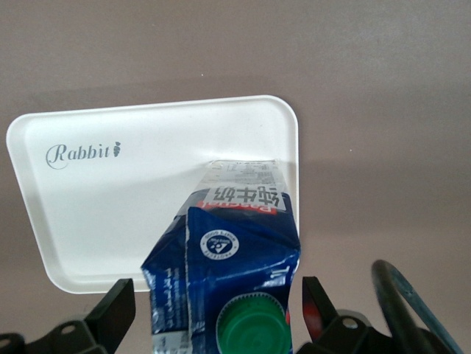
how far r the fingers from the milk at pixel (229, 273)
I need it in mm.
53
